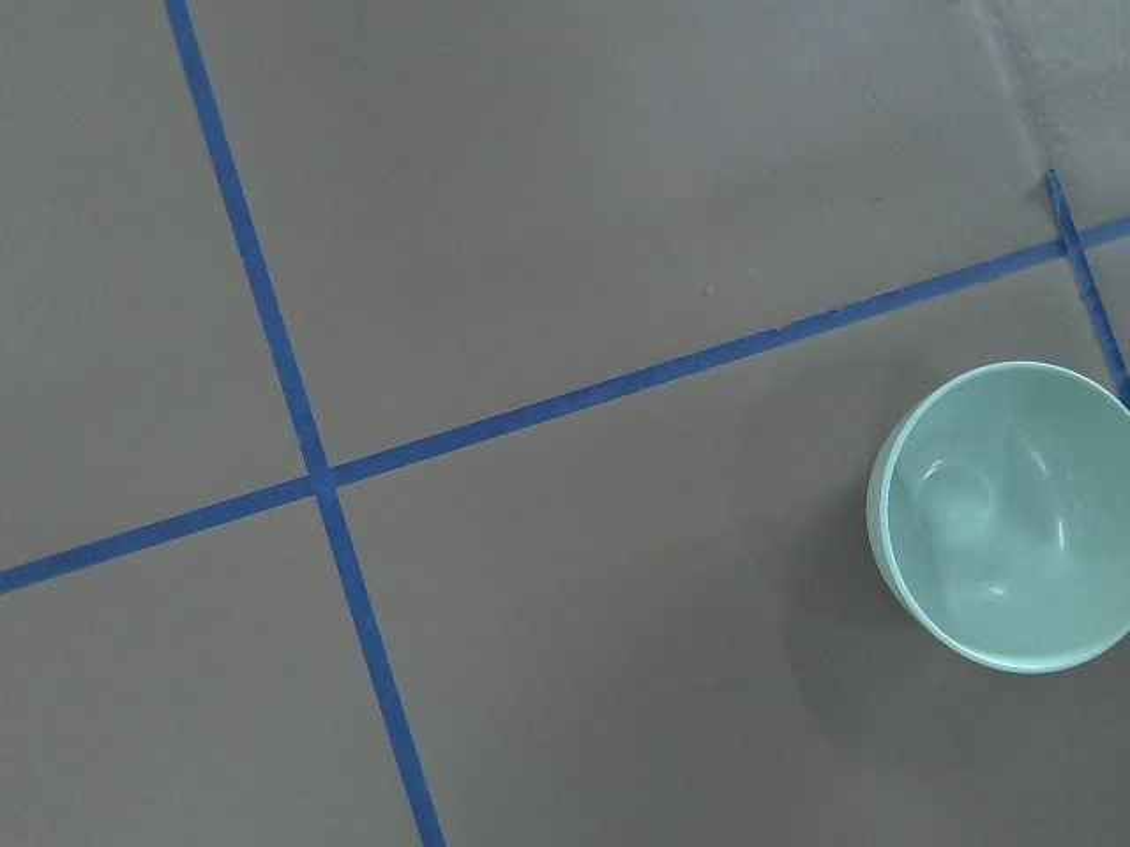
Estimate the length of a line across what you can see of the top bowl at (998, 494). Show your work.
True span ≈ 13.3 cm
Edge pixels: (998, 364), (998, 667)
Span in pixels = 667 − 364 = 303 px
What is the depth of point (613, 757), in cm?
39.0
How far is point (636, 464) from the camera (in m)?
0.40
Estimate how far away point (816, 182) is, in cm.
42.1
